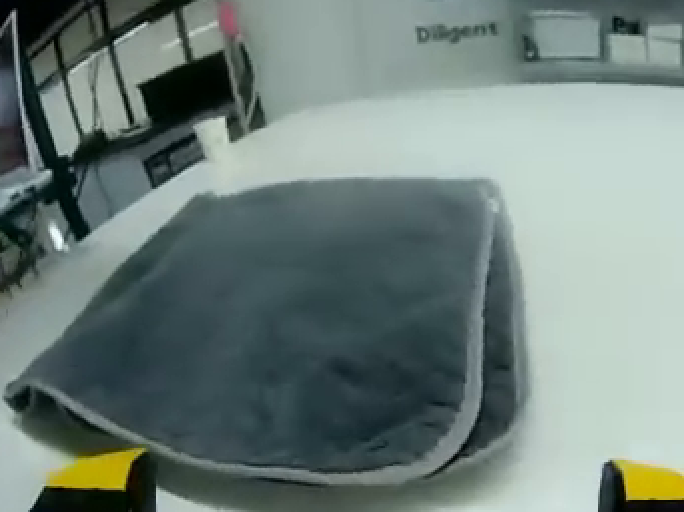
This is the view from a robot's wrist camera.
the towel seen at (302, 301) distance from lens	0.26 meters
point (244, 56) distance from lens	2.52 meters
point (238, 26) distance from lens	2.43 meters
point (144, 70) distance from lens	3.58 meters
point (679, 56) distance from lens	1.61 meters
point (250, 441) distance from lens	0.17 meters
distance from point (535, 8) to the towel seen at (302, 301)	2.68 meters
